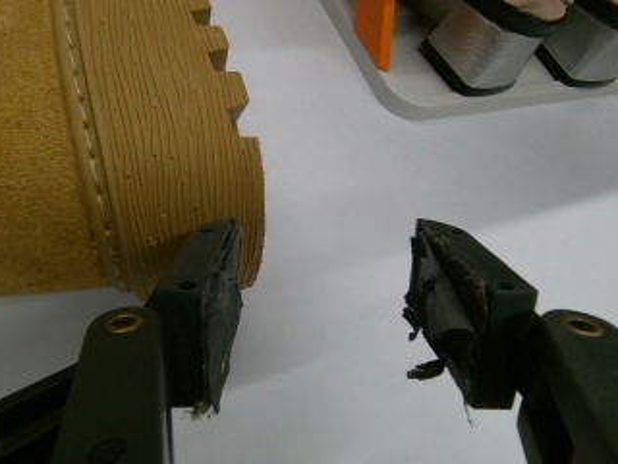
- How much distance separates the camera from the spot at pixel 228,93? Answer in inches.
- 4 in
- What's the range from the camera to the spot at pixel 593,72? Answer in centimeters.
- 30 cm
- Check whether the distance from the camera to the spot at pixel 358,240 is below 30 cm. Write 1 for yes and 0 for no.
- 1
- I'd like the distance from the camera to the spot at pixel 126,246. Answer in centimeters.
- 11 cm
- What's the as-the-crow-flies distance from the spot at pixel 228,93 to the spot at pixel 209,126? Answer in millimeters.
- 11 mm
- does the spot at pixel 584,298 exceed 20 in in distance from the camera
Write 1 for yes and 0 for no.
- 0
